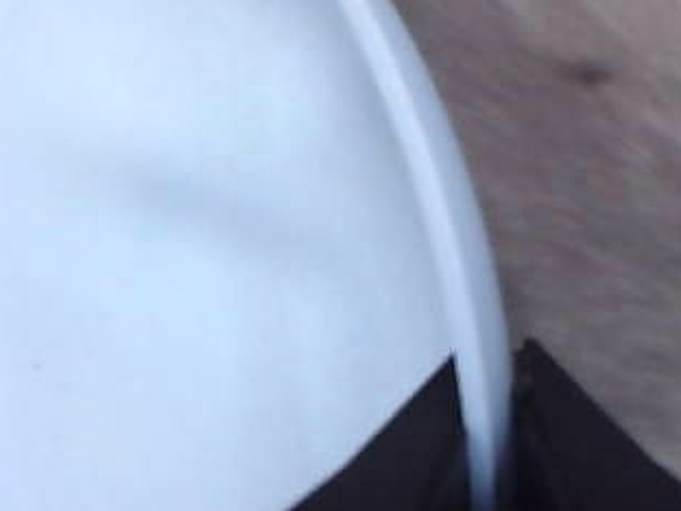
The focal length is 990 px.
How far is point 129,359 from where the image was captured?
0.21m

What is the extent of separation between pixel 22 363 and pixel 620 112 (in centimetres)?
13.9

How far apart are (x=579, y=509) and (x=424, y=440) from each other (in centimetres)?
2.1

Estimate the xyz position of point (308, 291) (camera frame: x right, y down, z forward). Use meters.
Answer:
(-0.005, 0.006, 0.173)

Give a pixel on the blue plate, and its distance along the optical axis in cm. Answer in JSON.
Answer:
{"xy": [134, 195], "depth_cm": 19.9}

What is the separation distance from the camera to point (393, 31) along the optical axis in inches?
4.72

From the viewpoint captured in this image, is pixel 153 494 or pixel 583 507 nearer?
pixel 583 507

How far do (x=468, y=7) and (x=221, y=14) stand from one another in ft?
0.14

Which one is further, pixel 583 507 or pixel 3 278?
pixel 3 278

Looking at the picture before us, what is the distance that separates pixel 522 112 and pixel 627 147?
0.02 m

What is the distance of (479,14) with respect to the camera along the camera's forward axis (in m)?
0.17

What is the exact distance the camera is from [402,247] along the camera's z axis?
6.05 inches

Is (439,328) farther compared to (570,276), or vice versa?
(570,276)

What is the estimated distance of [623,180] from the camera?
0.16 metres

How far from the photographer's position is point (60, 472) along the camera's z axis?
0.723ft

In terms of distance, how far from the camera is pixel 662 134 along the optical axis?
15.5 centimetres

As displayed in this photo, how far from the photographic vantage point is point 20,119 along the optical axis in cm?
21.5

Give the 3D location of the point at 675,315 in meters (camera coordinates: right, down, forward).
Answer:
(0.055, 0.010, 0.160)
